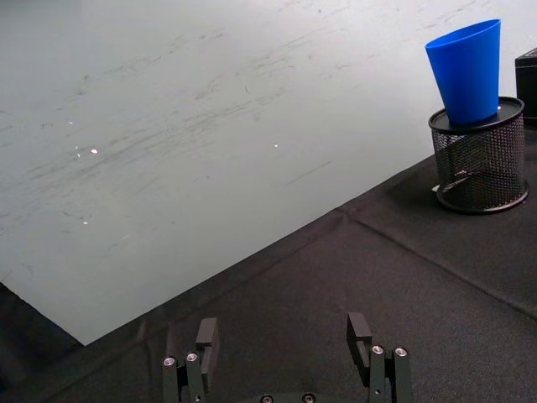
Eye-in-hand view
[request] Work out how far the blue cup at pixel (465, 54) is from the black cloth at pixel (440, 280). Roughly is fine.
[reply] 20 centimetres
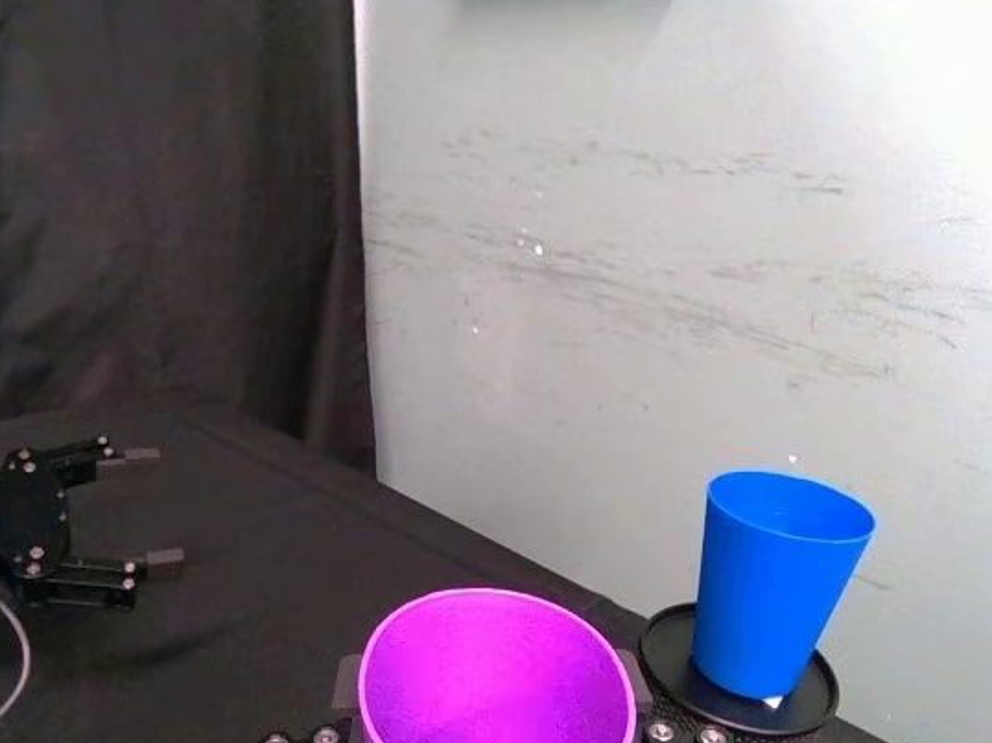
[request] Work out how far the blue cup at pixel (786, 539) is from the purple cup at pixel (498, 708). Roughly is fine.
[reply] 15 centimetres
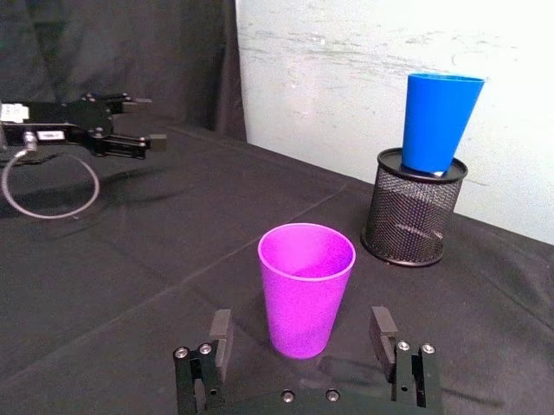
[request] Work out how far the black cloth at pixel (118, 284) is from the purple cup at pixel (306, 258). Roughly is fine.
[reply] 17 centimetres
